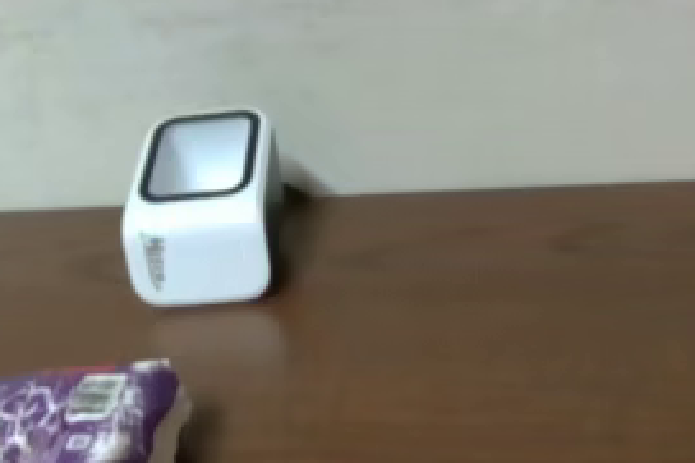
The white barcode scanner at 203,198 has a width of 9.0 cm.
